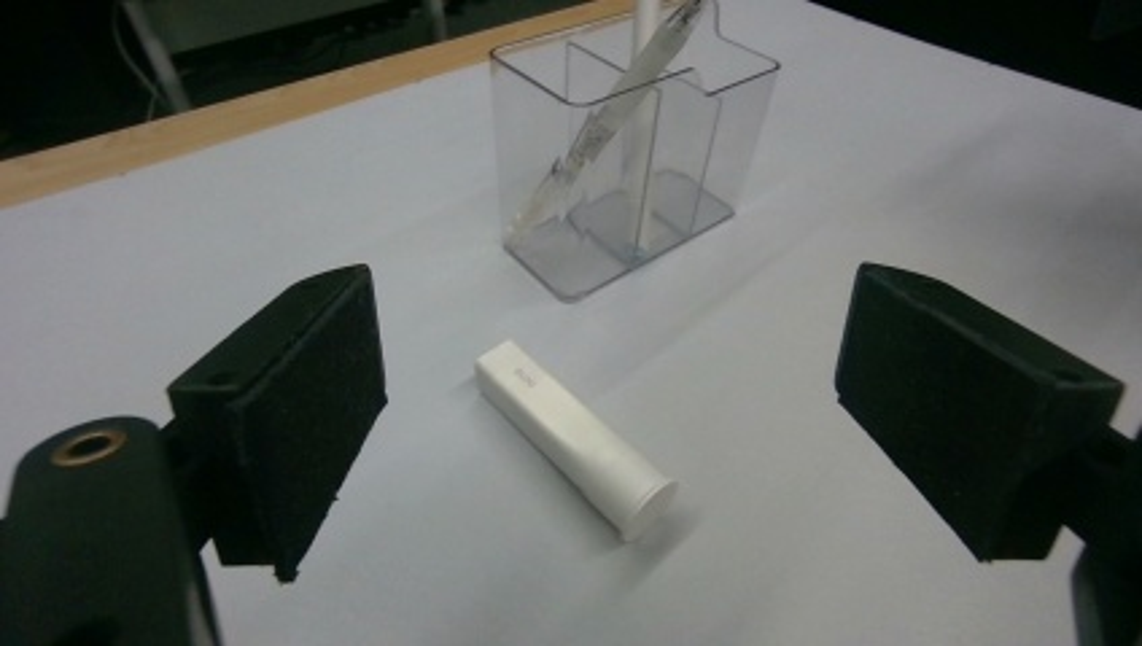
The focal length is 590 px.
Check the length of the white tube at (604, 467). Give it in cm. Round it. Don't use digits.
nine centimetres
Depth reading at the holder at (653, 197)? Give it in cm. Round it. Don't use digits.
twenty-seven centimetres
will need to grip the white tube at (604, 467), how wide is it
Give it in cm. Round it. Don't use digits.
two centimetres
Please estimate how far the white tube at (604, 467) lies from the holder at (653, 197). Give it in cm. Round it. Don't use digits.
thirteen centimetres
